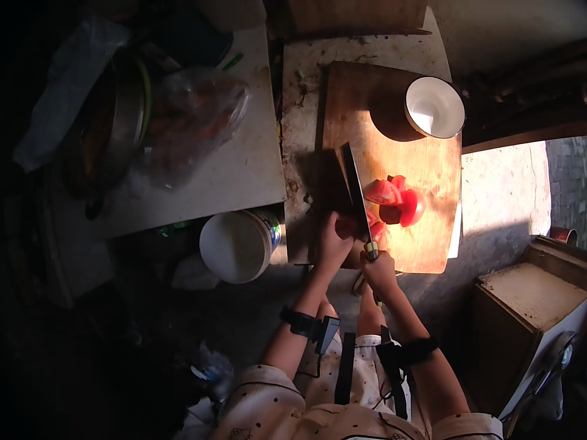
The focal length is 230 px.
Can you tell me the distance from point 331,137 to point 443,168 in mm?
277

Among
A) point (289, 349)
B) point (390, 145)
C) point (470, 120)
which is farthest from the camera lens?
point (470, 120)

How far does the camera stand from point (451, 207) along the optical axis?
44.9cm

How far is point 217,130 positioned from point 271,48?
27.8 centimetres

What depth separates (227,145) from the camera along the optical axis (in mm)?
466

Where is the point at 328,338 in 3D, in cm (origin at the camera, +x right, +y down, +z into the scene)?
(5.6, 20.7, 35.2)

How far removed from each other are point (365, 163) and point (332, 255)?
212 millimetres

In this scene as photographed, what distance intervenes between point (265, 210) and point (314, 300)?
83.4 cm

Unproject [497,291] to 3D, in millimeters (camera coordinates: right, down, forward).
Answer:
(1240, 439, 907)

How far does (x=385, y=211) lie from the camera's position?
1.532ft

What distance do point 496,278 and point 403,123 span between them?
1443 millimetres

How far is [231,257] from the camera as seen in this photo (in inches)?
43.16

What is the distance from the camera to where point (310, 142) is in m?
0.486

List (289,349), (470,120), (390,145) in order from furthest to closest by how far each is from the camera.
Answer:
(470,120) → (390,145) → (289,349)

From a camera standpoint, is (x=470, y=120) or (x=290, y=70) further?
(x=470, y=120)

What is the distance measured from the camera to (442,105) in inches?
14.64

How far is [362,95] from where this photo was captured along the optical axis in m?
0.427

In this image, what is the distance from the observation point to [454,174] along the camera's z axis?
0.433 m

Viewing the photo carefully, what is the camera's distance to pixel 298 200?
508 mm

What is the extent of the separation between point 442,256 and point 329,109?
0.449 meters

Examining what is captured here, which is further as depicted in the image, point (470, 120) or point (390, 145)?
point (470, 120)

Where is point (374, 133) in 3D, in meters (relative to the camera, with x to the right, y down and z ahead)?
(0.170, -0.190, 0.444)
